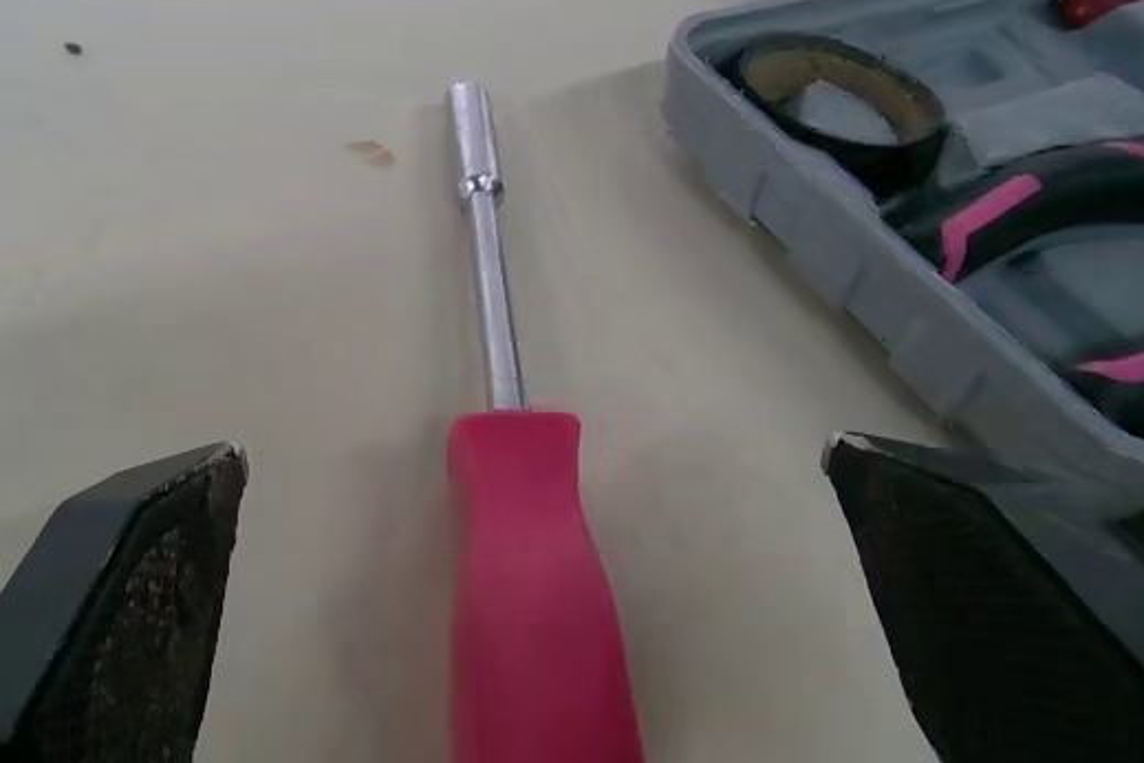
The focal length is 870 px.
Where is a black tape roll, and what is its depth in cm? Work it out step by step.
Pixel: (783, 62)
Endpoints: (757, 41), (933, 163)
Span in the image = sqrt((933 - 757)^2 + (163 - 41)^2) = 214 px
Real span: about 4.2 cm
Depth = focal length * real span / span in the image = 870 * 4.2 / 214 = 17.1 cm
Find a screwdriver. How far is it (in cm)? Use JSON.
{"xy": [549, 753], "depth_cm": 9.0}
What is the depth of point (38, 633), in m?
0.061
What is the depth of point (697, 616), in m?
0.117
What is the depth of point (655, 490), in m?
0.129
